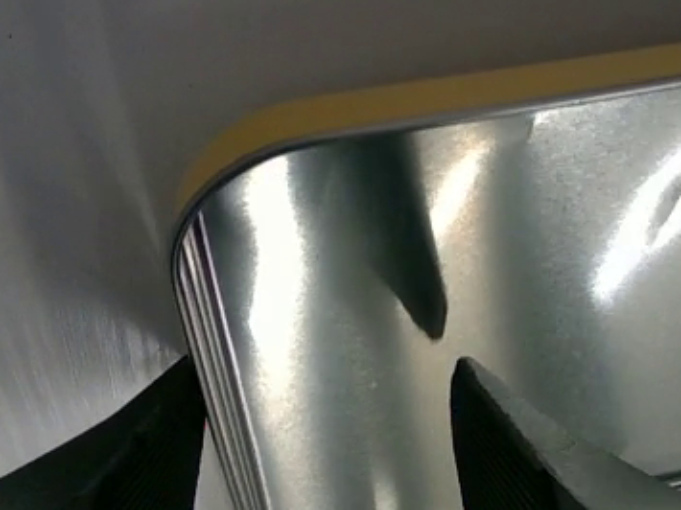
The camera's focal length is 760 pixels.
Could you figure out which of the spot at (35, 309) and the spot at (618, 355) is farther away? Of the spot at (35, 309) and the spot at (618, 355), the more distant from the viewpoint is the spot at (618, 355).
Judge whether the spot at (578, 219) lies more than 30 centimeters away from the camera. no
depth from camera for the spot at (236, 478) The spot at (236, 478) is at a depth of 17.0 centimeters.
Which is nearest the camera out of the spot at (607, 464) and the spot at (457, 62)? Between the spot at (607, 464) and the spot at (457, 62), the one that comes first in depth is the spot at (607, 464).
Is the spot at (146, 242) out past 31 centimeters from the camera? no
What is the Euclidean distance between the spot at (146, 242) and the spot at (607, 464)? Straight-line distance, the spot at (146, 242) to the spot at (607, 464): 8.2 centimeters.
